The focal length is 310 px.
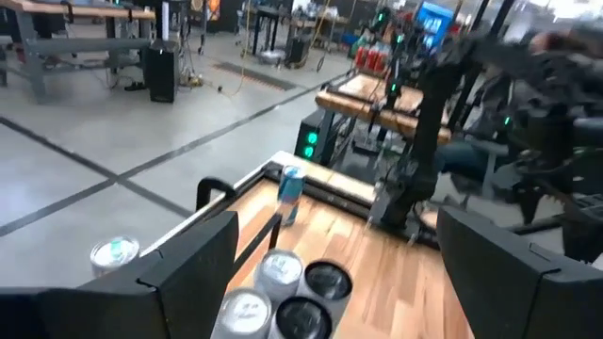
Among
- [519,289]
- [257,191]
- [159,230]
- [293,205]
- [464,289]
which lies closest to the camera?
[519,289]

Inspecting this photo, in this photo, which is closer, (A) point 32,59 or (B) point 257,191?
(B) point 257,191

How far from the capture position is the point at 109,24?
11.166 feet

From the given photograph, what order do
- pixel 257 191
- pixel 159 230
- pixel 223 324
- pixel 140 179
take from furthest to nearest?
pixel 140 179 → pixel 159 230 → pixel 257 191 → pixel 223 324

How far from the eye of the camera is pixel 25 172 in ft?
6.705

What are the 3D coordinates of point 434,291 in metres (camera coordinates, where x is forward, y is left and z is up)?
(0.624, -0.270, -0.245)

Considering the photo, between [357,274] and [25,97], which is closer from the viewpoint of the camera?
[357,274]

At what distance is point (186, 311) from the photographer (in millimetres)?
72

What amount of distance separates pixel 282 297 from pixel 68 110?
3528mm

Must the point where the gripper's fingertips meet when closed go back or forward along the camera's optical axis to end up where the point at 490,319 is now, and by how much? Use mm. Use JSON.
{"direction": "back", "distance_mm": 31}

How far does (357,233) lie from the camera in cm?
74.2

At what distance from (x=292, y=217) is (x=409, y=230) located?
29.5 centimetres

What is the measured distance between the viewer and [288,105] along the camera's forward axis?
437.4 cm

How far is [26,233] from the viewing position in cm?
161.1

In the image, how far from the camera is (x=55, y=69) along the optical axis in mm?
3230

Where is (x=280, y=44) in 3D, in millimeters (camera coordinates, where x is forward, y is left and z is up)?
(6135, 465, 2571)

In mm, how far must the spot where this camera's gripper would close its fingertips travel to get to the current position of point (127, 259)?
365

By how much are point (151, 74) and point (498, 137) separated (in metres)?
3.508

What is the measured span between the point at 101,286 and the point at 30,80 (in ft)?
12.835

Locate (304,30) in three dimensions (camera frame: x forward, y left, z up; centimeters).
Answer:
(573.7, -2.6, 267.3)

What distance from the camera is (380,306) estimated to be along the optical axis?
0.563 metres

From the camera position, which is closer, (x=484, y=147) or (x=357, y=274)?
(x=357, y=274)

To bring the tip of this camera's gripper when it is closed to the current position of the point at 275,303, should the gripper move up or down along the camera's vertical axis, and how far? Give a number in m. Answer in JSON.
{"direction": "down", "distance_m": 0.135}

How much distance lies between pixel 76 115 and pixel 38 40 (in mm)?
718

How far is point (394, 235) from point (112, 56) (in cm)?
428.6

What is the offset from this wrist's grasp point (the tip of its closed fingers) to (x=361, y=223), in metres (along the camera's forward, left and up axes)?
(0.670, -0.138, -0.112)

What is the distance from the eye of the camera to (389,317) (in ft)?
1.793
